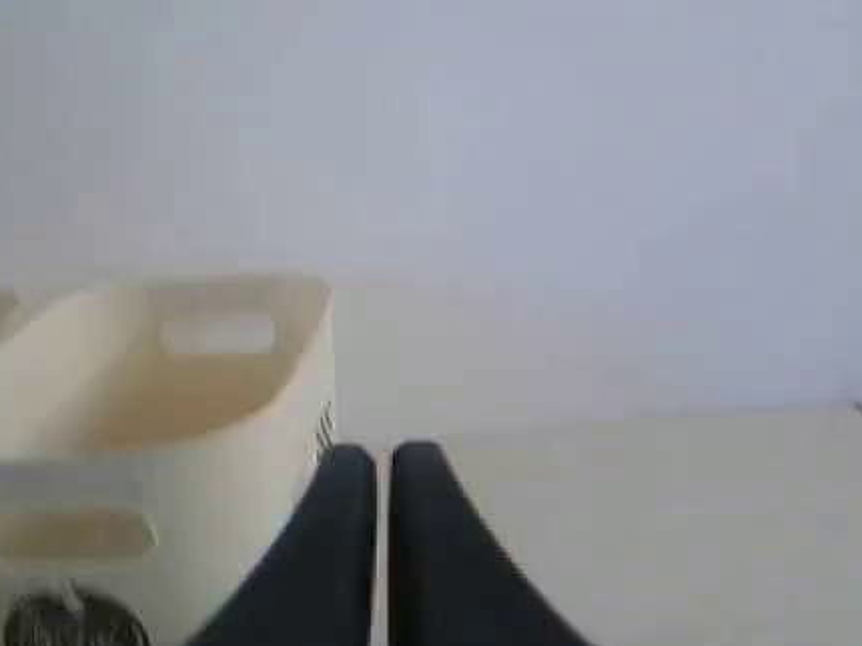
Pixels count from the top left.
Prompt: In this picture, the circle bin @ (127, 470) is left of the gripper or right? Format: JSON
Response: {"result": "left"}

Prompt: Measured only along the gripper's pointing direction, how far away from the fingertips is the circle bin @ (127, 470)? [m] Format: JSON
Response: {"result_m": 0.249}

